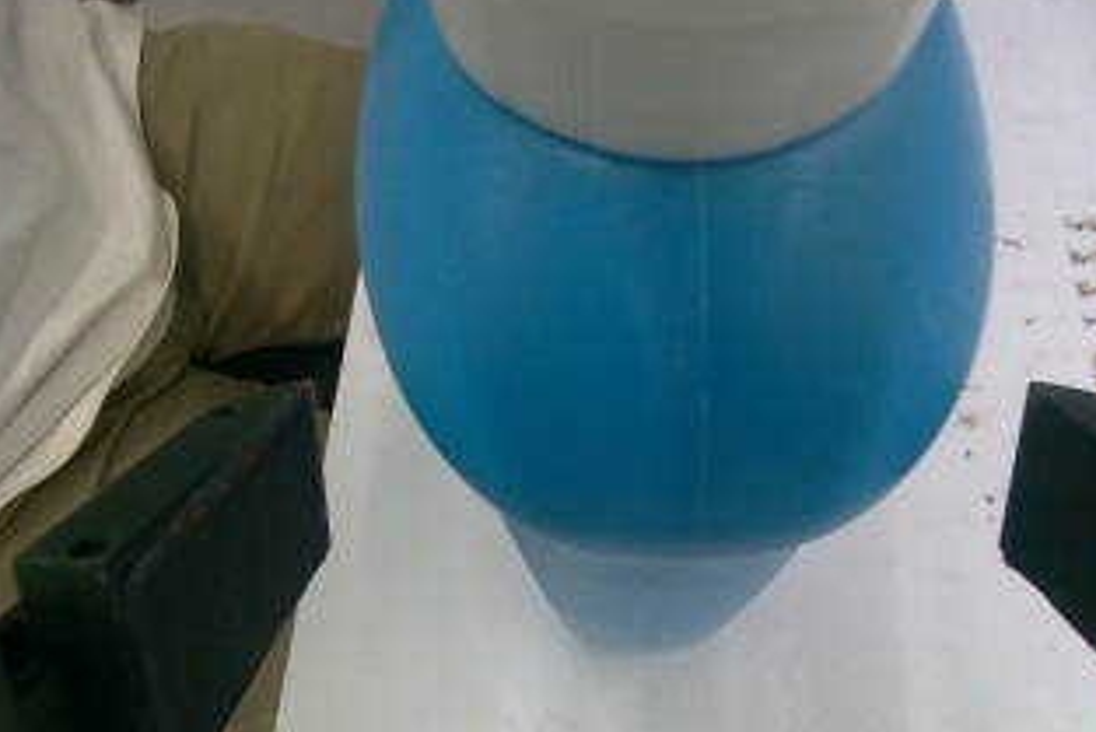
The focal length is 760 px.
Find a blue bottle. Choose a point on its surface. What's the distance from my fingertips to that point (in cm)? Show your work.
Where the fingertips would meet: at (651, 414), depth ≈ 11.2 cm
Blue bottle: at (681, 330), depth ≈ 4.7 cm
Ahead = object depth - fingertip depth = 4.7 - 11.2 = -6.5 cm
Right of the fingertips ≈ -0.3 cm
Down from the fingertips ≈ -0.9 cm
Straight-line distance = √(ahead² + right² + down²) = √((-6.5)² + (-0.3)² + (-0.9)²) = 6.6 cm
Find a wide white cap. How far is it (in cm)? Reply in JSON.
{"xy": [677, 54], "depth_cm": 3.6}
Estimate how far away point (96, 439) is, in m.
0.320
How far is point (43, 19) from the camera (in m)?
0.349
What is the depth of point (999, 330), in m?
0.227
